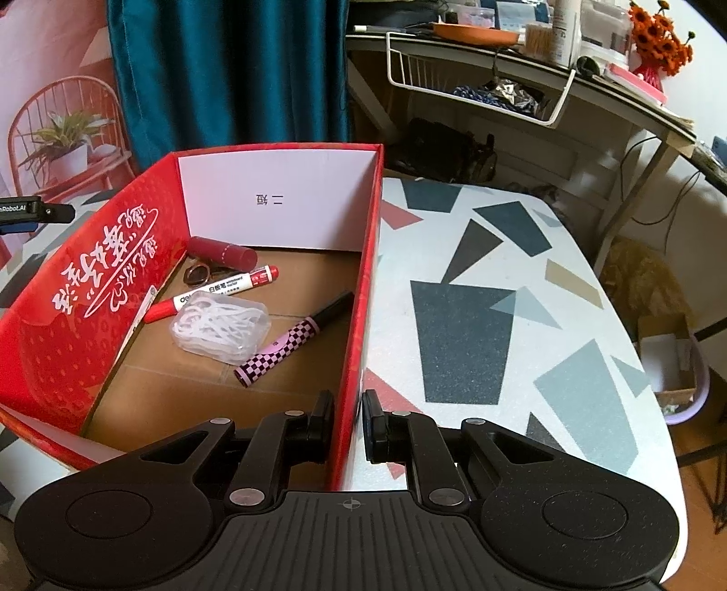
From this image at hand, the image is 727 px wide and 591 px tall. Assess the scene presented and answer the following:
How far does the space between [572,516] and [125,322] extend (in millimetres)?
324

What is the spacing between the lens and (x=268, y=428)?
8.3cm

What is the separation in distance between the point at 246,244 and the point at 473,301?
249mm

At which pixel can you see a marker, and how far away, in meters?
[214,293], 0.289 meters

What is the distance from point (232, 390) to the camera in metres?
0.25

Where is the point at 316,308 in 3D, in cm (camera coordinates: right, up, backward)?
(-3.1, 0.9, -30.8)

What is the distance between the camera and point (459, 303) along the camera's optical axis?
0.32 metres

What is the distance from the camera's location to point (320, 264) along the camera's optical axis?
34.7 cm

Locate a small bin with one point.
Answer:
(677, 364)

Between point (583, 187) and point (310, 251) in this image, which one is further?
point (583, 187)

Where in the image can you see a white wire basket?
[477,82]

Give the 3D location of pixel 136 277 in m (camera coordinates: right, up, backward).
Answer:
(-0.198, 0.038, -0.270)

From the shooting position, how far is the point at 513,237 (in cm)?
41.4

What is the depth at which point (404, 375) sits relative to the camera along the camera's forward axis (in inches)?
10.45

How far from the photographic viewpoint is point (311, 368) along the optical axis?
0.864ft

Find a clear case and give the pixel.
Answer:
[221, 326]

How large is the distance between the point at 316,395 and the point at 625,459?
0.899 ft

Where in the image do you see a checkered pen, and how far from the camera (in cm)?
(291, 341), 26.8 cm

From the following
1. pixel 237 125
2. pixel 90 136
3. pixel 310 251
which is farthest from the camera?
pixel 90 136

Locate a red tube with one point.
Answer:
(223, 251)

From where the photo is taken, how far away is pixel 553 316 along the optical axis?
0.31 m

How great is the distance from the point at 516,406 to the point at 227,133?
0.59 metres

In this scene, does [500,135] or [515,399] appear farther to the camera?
[500,135]
